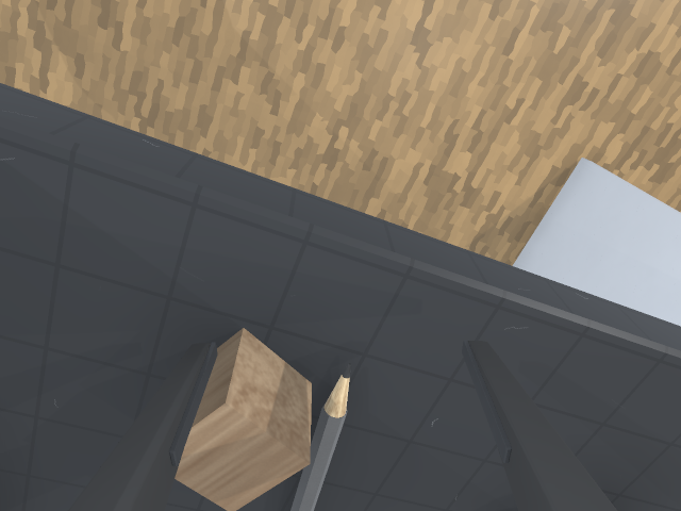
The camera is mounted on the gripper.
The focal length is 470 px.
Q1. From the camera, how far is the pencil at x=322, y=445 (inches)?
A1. roughly 7in

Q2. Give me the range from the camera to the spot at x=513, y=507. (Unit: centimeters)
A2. roughly 22cm

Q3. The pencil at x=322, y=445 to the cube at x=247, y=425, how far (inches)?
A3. roughly 2in

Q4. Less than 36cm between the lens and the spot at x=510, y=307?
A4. yes

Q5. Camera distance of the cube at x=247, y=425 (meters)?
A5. roughly 0.14m

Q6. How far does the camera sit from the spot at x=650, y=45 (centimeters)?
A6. roughly 70cm

